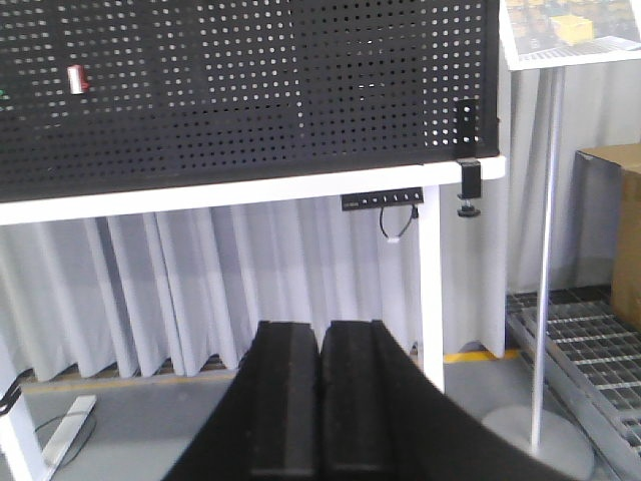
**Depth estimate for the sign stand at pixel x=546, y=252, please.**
109.8 cm

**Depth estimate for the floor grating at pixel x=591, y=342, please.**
139.1 cm

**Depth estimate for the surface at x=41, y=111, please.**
76.4 cm

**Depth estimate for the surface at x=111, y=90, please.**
75.6 cm

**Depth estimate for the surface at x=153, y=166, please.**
79.3 cm

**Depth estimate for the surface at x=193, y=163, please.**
79.4 cm

